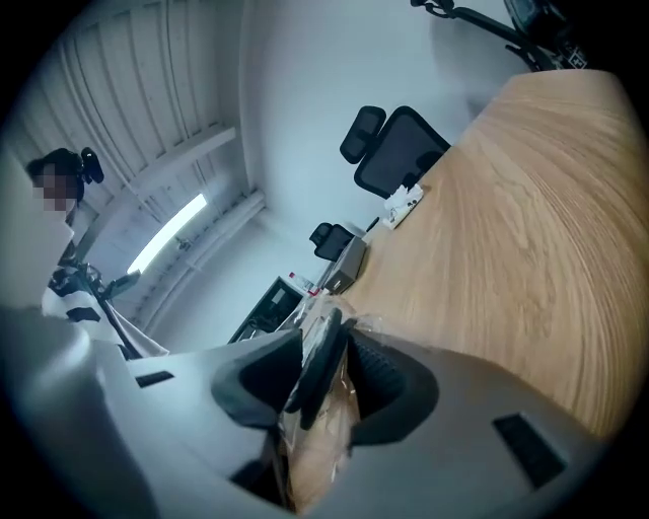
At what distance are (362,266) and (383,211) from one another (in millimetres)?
1251

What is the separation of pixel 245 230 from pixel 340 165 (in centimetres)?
238.3

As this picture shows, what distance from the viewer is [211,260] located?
2.640 m

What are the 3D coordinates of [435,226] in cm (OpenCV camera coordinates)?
(19.4, -5.3, 23.1)

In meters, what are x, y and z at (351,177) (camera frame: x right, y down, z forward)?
(0.276, -0.809, 1.453)

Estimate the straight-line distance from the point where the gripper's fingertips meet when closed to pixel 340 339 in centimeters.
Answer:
2.2

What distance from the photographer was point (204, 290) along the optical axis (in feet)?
8.036

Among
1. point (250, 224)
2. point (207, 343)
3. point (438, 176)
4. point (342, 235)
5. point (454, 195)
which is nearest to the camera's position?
point (454, 195)

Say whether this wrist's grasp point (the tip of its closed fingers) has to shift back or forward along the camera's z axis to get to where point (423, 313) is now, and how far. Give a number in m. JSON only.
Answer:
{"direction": "forward", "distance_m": 0.044}

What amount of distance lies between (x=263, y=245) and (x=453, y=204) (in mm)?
3077

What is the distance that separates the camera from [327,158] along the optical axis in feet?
4.636

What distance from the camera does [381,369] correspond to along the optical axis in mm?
61

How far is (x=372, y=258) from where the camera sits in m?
0.466

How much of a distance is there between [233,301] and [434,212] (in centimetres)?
306.8

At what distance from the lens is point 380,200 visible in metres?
1.459

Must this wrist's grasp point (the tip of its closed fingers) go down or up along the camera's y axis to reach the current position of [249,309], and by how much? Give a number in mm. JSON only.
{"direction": "down", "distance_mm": 897}

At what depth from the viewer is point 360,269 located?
51.4cm

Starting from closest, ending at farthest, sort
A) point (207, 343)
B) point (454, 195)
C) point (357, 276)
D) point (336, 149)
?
point (454, 195)
point (357, 276)
point (336, 149)
point (207, 343)

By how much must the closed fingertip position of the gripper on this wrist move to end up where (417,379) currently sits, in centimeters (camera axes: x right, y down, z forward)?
(4.4, -0.4, -6.0)

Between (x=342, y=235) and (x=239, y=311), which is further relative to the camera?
(x=239, y=311)

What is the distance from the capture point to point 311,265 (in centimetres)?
297.3

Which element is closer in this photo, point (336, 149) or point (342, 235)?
point (336, 149)

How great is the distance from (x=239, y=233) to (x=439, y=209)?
3322 mm

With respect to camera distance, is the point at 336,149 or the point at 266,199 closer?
the point at 336,149

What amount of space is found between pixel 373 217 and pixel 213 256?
9.733ft

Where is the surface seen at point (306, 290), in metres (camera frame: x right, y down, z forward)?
(-0.100, 0.190, 0.858)

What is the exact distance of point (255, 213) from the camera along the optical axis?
264.6 centimetres
